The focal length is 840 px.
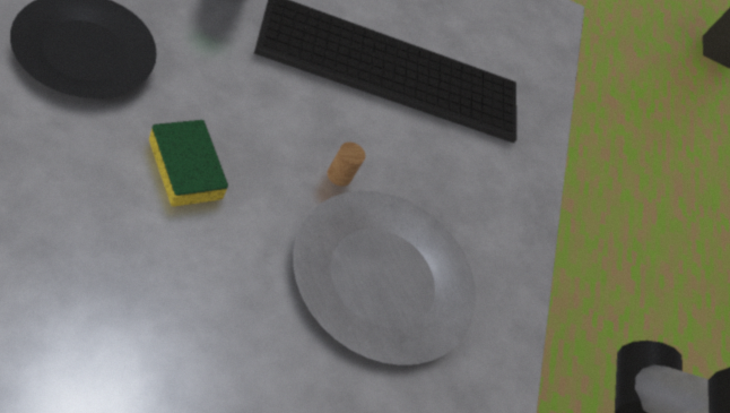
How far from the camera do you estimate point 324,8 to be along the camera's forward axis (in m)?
1.358

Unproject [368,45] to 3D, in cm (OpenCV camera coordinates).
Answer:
(0.6, -25.3, 132.1)

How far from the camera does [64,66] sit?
3.612ft

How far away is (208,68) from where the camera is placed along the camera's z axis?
1.196 metres

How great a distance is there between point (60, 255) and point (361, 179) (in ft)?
1.396

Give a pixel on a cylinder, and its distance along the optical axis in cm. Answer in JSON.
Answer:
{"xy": [346, 163], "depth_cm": 112.6}

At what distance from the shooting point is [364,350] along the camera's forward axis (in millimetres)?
1019

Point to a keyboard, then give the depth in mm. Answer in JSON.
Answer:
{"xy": [388, 68], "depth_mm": 1308}

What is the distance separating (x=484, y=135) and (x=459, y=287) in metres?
0.306

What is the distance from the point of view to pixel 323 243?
1090 mm

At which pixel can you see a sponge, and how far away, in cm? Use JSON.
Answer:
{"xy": [188, 162], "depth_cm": 105.5}

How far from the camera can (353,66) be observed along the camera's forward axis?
1283 millimetres

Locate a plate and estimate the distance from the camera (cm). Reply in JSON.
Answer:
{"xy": [83, 44], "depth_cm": 113.2}

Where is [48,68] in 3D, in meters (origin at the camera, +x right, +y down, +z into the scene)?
(-0.414, -0.180, 1.084)

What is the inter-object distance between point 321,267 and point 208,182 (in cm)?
17.9

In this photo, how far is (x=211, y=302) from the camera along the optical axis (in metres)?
0.995

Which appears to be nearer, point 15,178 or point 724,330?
point 15,178

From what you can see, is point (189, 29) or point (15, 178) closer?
point (15, 178)

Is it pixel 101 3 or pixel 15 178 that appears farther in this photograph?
pixel 101 3

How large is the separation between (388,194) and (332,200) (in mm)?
87

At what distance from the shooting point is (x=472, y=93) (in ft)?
4.425
